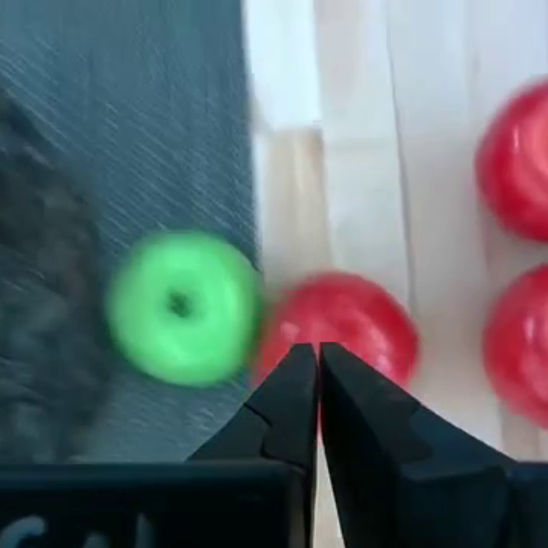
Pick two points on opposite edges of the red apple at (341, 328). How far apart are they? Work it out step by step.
Actual size ≈ 7.0 cm
Opposite edges: (267, 326), (415, 331)
Apparent size = √((415 - 267)² + (331 - 326)²) = 148 px
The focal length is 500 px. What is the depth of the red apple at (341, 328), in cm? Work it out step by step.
Distance = focal length · actual size / apparent size = 500 · 7.0 / 148 = 23.6 cm
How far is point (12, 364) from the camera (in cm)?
30.5
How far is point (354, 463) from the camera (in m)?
0.077
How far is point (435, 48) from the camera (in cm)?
29.4
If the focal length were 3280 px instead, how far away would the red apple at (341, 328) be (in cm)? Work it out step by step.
Distance = focal length · actual size / apparent size = 3280 · 7.0 / 148 = 155.1 cm
